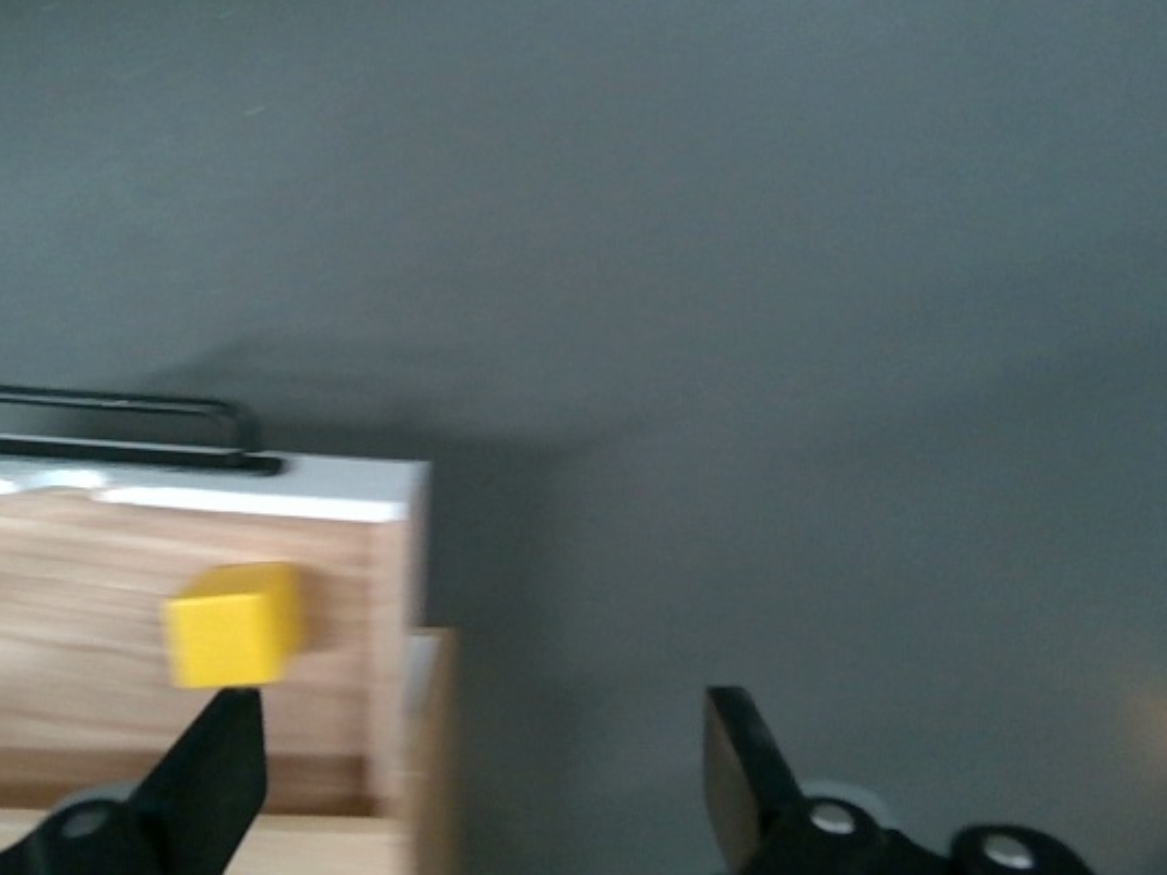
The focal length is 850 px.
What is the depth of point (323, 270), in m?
0.536
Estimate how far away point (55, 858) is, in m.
0.101
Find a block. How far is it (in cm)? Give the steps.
Location: (234, 623)
Opposite edges: (164, 629), (307, 621)
Apparent size = √((307 - 164)² + (629 - 621)²) = 143 px
True size ≈ 7.8 cm
Depth = focal length × true size / apparent size = 850 × 7.8 / 143 = 46.4 cm
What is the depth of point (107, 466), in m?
0.408
